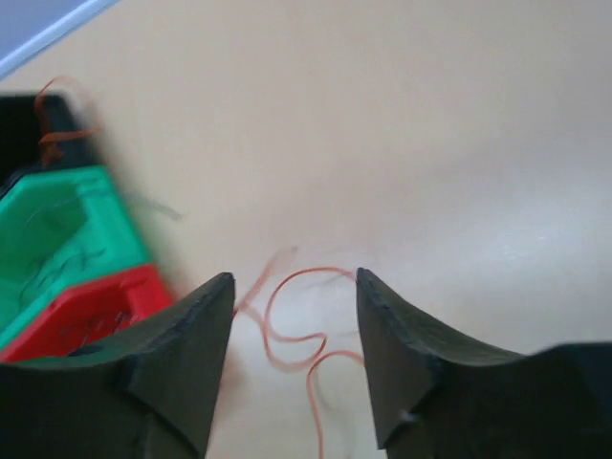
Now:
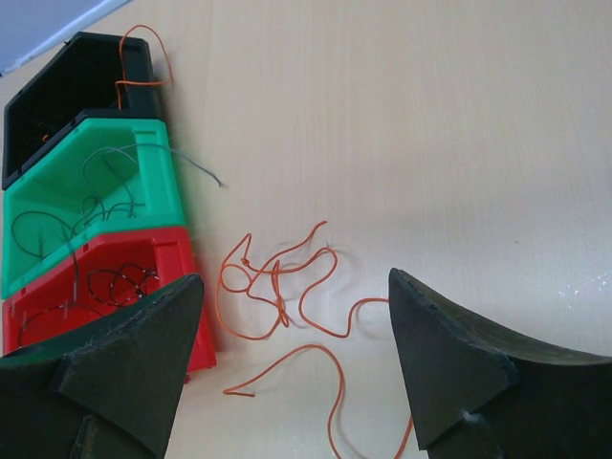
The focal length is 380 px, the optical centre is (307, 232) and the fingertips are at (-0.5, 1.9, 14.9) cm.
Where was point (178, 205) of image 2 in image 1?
[139, 244]
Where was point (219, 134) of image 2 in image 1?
[164, 170]
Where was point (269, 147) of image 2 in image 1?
[218, 173]
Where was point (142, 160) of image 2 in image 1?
[91, 208]
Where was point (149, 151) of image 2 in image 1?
[96, 198]
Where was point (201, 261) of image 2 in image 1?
[174, 293]
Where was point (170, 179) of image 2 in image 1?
[126, 221]
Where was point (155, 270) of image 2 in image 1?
[128, 312]
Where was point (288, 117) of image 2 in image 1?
[230, 143]
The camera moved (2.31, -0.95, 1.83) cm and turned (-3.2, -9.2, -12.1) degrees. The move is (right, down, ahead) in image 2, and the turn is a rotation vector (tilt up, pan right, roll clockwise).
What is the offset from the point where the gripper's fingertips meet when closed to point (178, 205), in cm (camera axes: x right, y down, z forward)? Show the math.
In image 1: (139, 244)
Lens distortion: small
With the camera's turn undone = (139, 244) rotated by (3.2, 9.2, 12.1) degrees = (210, 195)
Shift in x = 210 - 178 = 32 px
Pixels from centre = 210 - 307 = -97 px
Depth = (focal length * move right - pixels from centre * move ahead) / shift = (380 * 2.31 - (-97) * 1.83) / 32 = (877.8 - (-177.51)) / 32 = 1055.31 / 32 = 33.0 cm
Right of the camera: about -11.4 cm
Down from the camera: about -2.4 cm
Offset = (right, down, depth) - fingertips = (-11.4, -2.4, 33.0) - (-0.5, 1.9, 14.9) = (-10.9, -4.3, 18.1) cm
Between the fingers? no
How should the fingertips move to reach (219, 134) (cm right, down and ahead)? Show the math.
In image 1: (164, 170)
Lens distortion: small
With the camera's turn undone = (164, 170) rotated by (3.2, 9.2, 12.1) degrees = (246, 130)
Shift in x = 246 - 219 = 27 px
Pixels from centre = 246 - 307 = -61 px
Depth = (focal length * move right - pixels from centre * move ahead) / shift = (380 * 2.31 - (-61) * 1.83) / 27 = (877.8 - (-111.63)) / 27 = 989.43 / 27 = 36.6 cm
Right of the camera = (x - centre x) * depth / focal length = (219 - 307) * 36.6 / 380 = -8.5 cm
Down from the camera = (y - centre y) * depth / focal length = (134 - 232) * 36.6 / 380 = -9.4 cm
Offset = (right, down, depth) - fingertips = (-8.5, -9.4, 36.6) - (-0.5, 1.9, 14.9) = (-8.0, -11.3, 21.7) cm
Between the fingers? no
